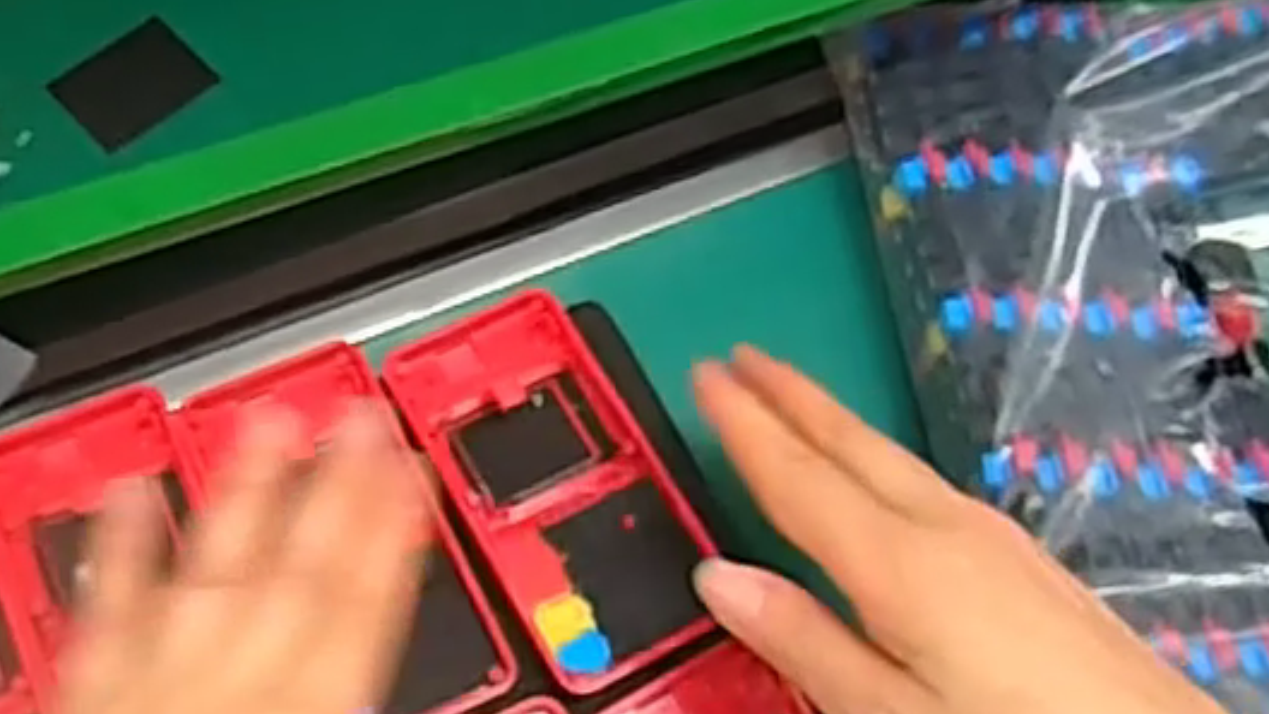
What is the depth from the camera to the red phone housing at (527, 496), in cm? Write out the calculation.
Edges: (463, 320), (662, 661)
Physical span parallel to the image plane ≈ 12.0 cm
Apparent span = √((662 - 463)² + (661 - 320)²) = 395 px
Focal length ≈ 1480 px
Depth = focal length · physical span / apparent span = 1480 · 12.0 / 395 = 45.0 cm
